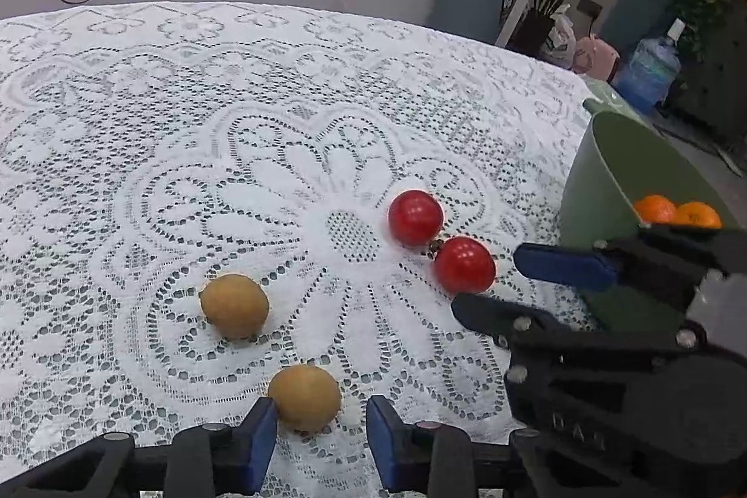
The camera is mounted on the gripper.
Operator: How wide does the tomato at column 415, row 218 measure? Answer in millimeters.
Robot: 29 millimeters
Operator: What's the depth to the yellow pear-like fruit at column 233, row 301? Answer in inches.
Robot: 7.0 inches
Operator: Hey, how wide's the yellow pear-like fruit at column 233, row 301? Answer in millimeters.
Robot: 28 millimeters
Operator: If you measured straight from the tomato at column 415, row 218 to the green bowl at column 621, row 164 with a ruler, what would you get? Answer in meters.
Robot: 0.206 meters
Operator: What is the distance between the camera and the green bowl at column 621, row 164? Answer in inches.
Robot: 11.4 inches
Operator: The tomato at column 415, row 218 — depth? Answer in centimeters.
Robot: 22.9 centimeters
